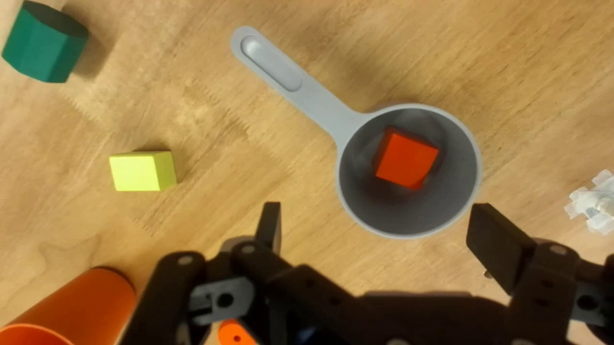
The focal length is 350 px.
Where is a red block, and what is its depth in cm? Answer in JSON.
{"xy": [406, 156], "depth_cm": 23.0}
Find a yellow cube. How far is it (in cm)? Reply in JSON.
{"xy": [141, 169], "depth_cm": 25.6}
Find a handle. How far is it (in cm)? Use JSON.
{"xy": [312, 91], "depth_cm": 19.9}
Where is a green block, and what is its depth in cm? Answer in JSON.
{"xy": [48, 37], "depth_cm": 22.0}
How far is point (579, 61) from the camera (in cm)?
23.6
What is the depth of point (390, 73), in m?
0.248
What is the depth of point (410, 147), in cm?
22.7
